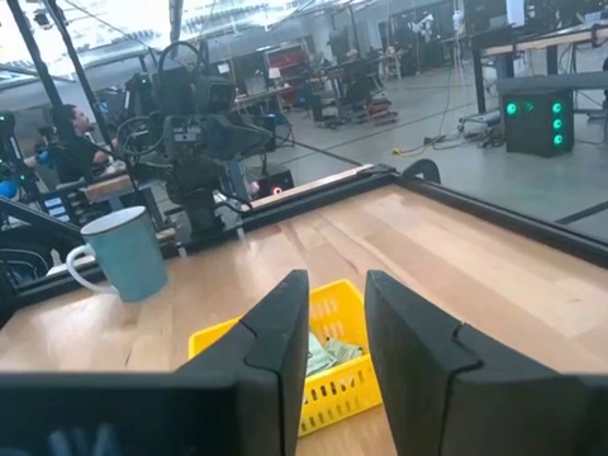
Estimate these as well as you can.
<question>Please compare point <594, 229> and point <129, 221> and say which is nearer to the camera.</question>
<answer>Should be point <129, 221>.</answer>
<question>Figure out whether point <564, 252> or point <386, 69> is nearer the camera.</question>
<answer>Pretty sure it's point <564, 252>.</answer>
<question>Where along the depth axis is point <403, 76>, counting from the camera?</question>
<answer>Somewhere near 4.93 meters.</answer>
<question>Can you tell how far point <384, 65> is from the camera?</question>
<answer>I'd estimate 4.90 meters.</answer>
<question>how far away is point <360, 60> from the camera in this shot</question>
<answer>It's 4.86 meters away.</answer>
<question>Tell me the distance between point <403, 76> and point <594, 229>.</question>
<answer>About 3.42 meters apart.</answer>
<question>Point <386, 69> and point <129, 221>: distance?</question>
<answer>About 4.90 meters, straight-line.</answer>
